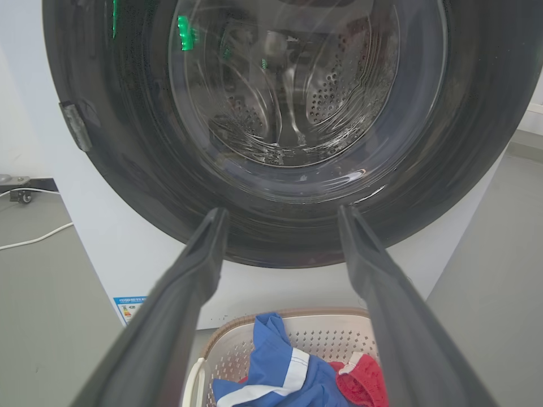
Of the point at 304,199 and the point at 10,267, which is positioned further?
the point at 10,267

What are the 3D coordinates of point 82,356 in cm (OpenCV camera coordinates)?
(-35.4, 28.8, 54.4)

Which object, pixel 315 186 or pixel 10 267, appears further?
pixel 10 267

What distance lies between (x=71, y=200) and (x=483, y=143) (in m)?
0.517

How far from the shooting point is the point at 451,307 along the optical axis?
612 mm

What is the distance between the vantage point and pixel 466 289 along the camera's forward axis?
2.133 feet

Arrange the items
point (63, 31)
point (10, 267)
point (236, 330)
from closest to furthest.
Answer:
point (63, 31) → point (236, 330) → point (10, 267)

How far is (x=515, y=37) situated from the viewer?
246 mm

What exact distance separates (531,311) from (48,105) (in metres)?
0.965

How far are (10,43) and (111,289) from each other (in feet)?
1.148

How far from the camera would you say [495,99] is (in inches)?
11.15

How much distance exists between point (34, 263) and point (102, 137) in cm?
66.3

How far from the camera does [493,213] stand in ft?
2.966

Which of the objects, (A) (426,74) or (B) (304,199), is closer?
(A) (426,74)

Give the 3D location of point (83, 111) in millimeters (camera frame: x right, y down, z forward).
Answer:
(-176, -87, 270)

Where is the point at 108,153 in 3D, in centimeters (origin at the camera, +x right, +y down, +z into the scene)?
(-16.9, -5.2, 29.9)

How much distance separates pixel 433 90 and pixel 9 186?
48.44 inches

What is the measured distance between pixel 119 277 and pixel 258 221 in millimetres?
243

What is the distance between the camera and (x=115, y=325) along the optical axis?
59.4 cm

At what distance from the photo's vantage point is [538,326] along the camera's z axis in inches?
22.06

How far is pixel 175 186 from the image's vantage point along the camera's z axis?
342 mm

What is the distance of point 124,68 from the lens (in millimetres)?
271

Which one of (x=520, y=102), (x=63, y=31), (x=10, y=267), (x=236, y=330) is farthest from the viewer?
(x=10, y=267)
